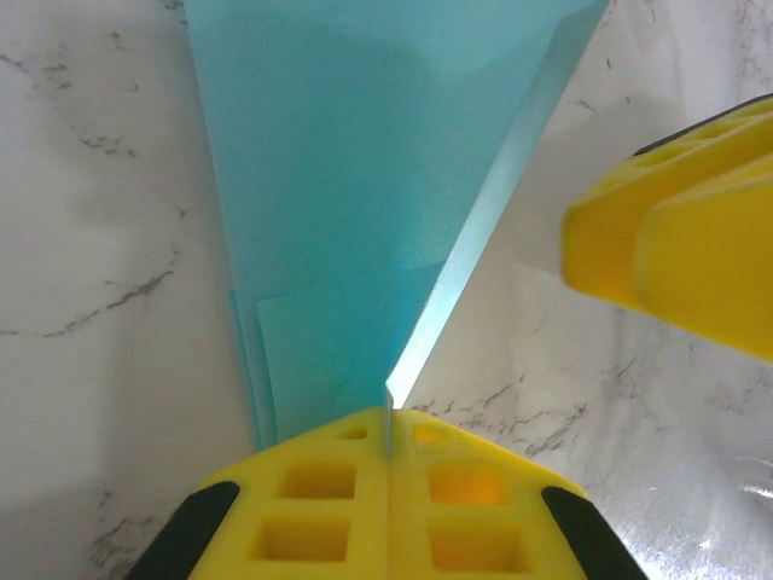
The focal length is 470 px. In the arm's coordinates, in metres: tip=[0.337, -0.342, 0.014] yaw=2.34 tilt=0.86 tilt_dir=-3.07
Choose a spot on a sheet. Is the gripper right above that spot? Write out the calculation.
Sheet: at (352, 181)
Going straight down, the gripper lands at: (382, 433)
Error right in the picture ≈ -0.009 m
Error up in the picture ≈ 0.051 m
Picture right, in the arm's axes = (cos(yaw), sin(yaw)) = (cos(2.34), sin(2.34)) = (-0.696, 0.718)
Picture up, in the arm's axes = (-sin(yaw), cos(yaw)) = (-0.718, -0.696)
Move = error right × picture right + error up × picture up = -0.009 × (-0.696, 0.718) + 0.051 × (-0.718, -0.696) = (-0.030, -0.042) m
New position = tip + move = (0.337, -0.342) + (-0.030, -0.042) = (0.307, -0.384) m
Length of the move = √((-0.030)² + (-0.042)²) = 0.052 m
Lined up (within 0.02 m)? 0.052 ≥ 0.02, so no
